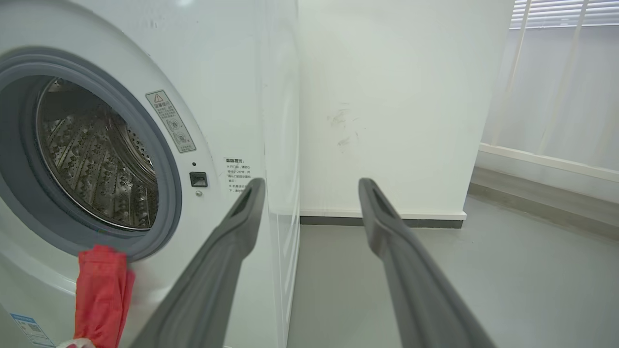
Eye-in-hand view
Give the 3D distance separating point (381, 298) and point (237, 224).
76.5 centimetres
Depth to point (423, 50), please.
It's about 78.2 centimetres away.
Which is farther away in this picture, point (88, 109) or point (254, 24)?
Point (88, 109) is further away.
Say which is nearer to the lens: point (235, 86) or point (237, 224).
Point (237, 224) sits closer.
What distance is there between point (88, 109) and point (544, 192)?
Just about 194.4 centimetres.
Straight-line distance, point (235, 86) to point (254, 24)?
About 6.5 centimetres.
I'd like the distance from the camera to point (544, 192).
It's about 120.6 centimetres away.
